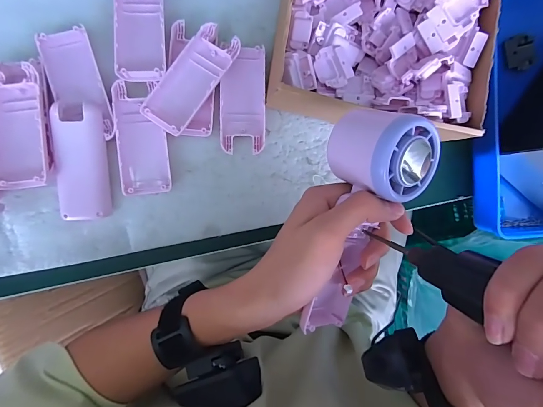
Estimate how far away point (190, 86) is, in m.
0.294
